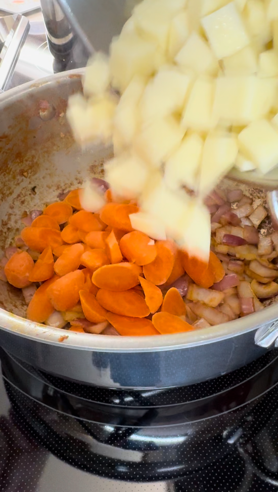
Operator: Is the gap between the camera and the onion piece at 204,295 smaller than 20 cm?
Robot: No
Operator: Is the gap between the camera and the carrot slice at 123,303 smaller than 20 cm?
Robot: No
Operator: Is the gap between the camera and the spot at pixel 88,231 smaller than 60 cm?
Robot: Yes
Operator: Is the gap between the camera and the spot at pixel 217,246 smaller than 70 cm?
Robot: Yes
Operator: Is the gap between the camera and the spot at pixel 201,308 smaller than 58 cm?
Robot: Yes
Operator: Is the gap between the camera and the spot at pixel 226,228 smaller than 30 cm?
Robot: No
